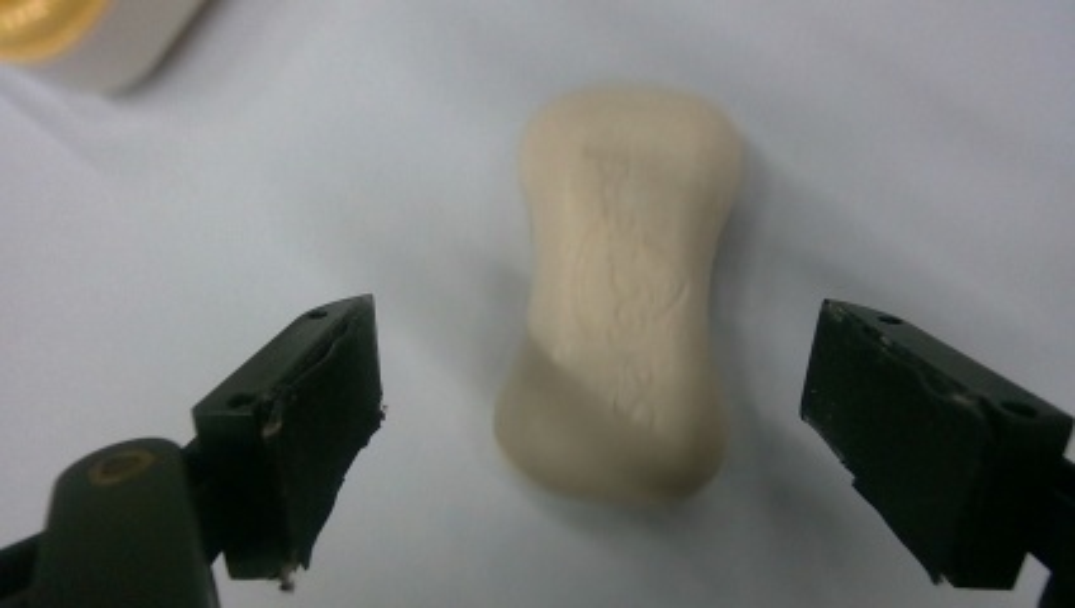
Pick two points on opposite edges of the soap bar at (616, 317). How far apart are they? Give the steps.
Real size: about 9.5 cm
Endpoints: (605, 500), (631, 85)
Apparent size = sqrt((631 - 605)^2 + (500 - 85)^2) = 416 px
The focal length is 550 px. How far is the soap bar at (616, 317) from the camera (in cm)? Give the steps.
Distance from the camera = focal length * real size / apparent size = 550 * 9.5 / 416 = 12.6 cm
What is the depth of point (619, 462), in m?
0.113
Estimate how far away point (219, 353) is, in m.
0.154
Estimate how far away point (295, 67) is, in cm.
15.7
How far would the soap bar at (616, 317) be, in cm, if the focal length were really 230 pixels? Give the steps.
Distance from the camera = focal length * real size / apparent size = 230 * 9.5 / 416 = 5.3 cm
